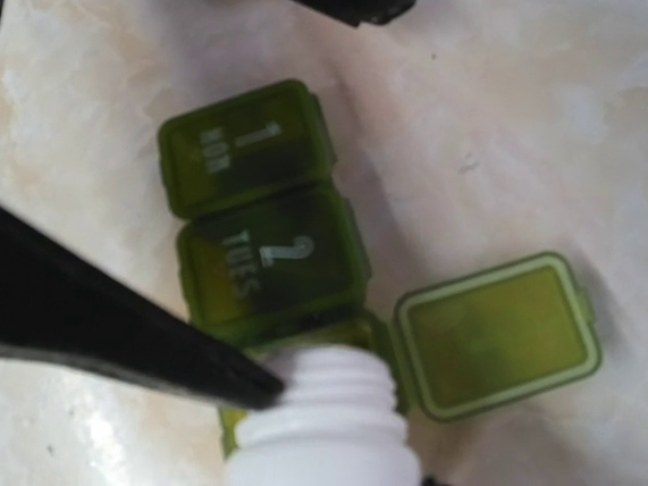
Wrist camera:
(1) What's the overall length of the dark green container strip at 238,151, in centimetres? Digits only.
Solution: 4.1
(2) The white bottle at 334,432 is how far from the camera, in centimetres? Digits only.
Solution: 8.4
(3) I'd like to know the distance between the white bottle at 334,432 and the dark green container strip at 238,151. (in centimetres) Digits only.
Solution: 7.4
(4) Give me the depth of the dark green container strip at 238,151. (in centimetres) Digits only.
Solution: 13.7
